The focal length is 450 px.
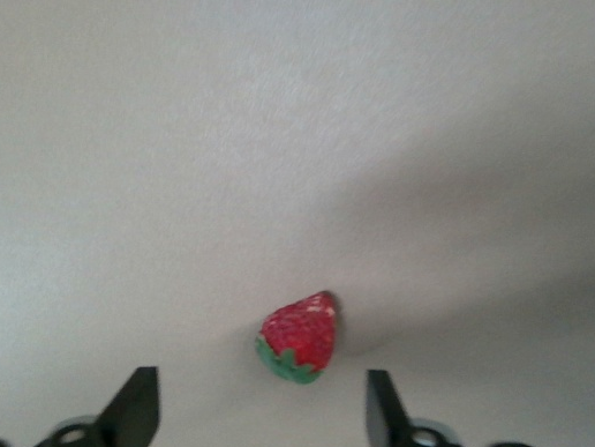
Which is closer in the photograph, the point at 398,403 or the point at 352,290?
the point at 398,403

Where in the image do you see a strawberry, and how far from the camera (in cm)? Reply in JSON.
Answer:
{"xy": [300, 339], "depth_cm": 18.2}

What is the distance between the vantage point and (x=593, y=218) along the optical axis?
0.162m

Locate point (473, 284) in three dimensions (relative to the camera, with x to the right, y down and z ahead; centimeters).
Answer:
(7.0, 2.4, 17.8)

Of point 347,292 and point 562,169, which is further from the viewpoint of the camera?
point 347,292

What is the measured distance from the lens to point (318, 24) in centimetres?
17.5

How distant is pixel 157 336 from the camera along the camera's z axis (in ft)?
0.739

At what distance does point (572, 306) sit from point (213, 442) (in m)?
0.179

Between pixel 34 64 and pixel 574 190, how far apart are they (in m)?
0.243

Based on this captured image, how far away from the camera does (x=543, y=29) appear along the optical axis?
15.5 cm

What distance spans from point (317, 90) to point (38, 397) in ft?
0.773

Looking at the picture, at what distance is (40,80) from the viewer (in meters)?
0.214

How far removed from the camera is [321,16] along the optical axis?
0.571ft

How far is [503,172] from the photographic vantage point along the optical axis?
167 millimetres

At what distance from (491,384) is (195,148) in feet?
0.530

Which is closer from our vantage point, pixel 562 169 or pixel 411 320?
pixel 562 169

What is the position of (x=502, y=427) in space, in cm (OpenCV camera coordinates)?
(8.6, 8.6, 18.7)

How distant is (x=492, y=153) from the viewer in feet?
0.548
